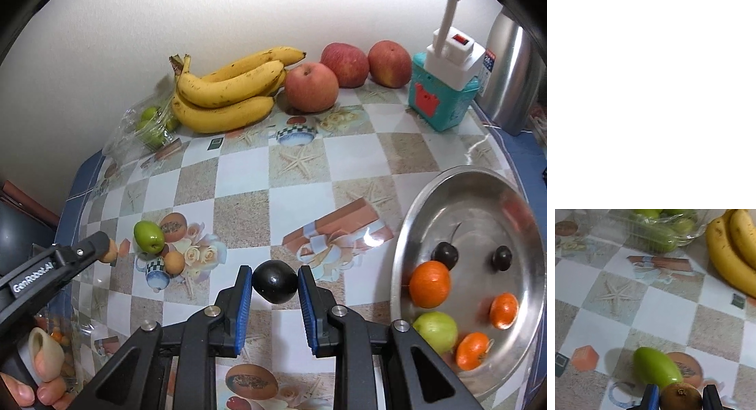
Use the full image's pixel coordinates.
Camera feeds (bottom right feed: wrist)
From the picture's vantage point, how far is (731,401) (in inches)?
8.31

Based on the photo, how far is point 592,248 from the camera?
307mm

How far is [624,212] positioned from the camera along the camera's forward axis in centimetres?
28.7

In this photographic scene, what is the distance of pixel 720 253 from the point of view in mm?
284

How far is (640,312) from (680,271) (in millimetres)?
91

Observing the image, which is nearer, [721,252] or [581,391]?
[581,391]

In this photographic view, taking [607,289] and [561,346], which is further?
[607,289]

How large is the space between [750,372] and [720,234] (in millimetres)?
190

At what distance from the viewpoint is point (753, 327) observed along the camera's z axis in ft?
0.865

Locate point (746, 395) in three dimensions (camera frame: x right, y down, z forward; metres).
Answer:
(0.103, 0.097, 0.215)

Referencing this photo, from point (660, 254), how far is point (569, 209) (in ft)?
0.698

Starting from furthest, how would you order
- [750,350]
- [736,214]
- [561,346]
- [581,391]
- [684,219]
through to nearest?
[684,219] > [736,214] > [750,350] > [561,346] > [581,391]

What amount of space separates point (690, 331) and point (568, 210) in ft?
1.057

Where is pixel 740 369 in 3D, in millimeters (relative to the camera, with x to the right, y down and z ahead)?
(98, 69, 231)

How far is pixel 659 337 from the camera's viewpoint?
243 mm

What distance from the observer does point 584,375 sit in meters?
0.211

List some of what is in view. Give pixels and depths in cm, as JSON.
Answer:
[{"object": "small brown round fruit", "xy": [681, 403], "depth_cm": 11.1}, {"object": "green oval fruit", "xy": [656, 369], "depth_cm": 19.1}]

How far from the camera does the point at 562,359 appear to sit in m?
0.216
